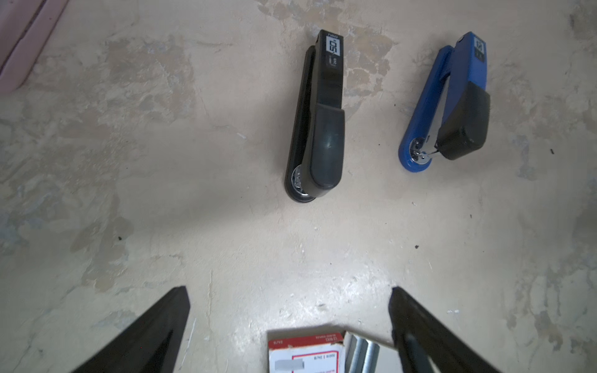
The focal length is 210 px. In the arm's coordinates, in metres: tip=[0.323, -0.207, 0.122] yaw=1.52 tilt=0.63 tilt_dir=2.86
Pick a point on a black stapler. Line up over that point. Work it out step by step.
Black stapler: pixel (320, 122)
Where the gripper would land: (265, 255)
Error right in the picture ≈ 0.036 m
Error up in the picture ≈ 0.101 m
Picture right, in the arm's axes = (cos(yaw), sin(yaw)) = (cos(1.52), sin(1.52)) = (0.051, 0.999)
Picture up, in the arm's axes = (-sin(yaw), cos(yaw)) = (-0.999, 0.051)
Move = error right × picture right + error up × picture up = 0.036 × (0.051, 0.999) + 0.101 × (-0.999, 0.051) = (-0.099, 0.041) m
New position = tip + move = (0.323, -0.207) + (-0.099, 0.041) = (0.224, -0.166) m
Distance to move = √((-0.099)² + 0.041²) = 0.107 m
Lined up before the move (within 0.02 m)? 0.107 ≥ 0.02, so no
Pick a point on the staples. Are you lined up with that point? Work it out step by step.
Staples: pixel (364, 355)
Where the gripper would land: (265, 255)
Error right in the picture ≈ 0.096 m
Error up in the picture ≈ -0.089 m
Picture right, in the arm's axes = (cos(yaw), sin(yaw)) = (cos(1.52), sin(1.52)) = (0.051, 0.999)
Picture up, in the arm's axes = (-sin(yaw), cos(yaw)) = (-0.999, 0.051)
Move = error right × picture right + error up × picture up = 0.096 × (0.051, 0.999) + (-0.089) × (-0.999, 0.051) = (0.094, 0.091) m
New position = tip + move = (0.323, -0.207) + (0.094, 0.091) = (0.417, -0.116) m
Distance to move = √(0.094² + 0.091²) = 0.131 m
Lined up (within 0.02 m)? 0.131 ≥ 0.02, so no
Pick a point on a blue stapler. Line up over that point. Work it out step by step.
Blue stapler: pixel (451, 103)
Where the gripper would land: (265, 255)
Error right in the picture ≈ 0.170 m
Error up in the picture ≈ 0.132 m
Picture right, in the arm's axes = (cos(yaw), sin(yaw)) = (cos(1.52), sin(1.52)) = (0.051, 0.999)
Picture up, in the arm's axes = (-sin(yaw), cos(yaw)) = (-0.999, 0.051)
Move = error right × picture right + error up × picture up = 0.170 × (0.051, 0.999) + 0.132 × (-0.999, 0.051) = (-0.123, 0.177) m
New position = tip + move = (0.323, -0.207) + (-0.123, 0.177) = (0.200, -0.030) m
Distance to move = √((-0.123)² + 0.177²) = 0.216 m
Lined up before the move (within 0.02 m)? 0.216 ≥ 0.02, so no
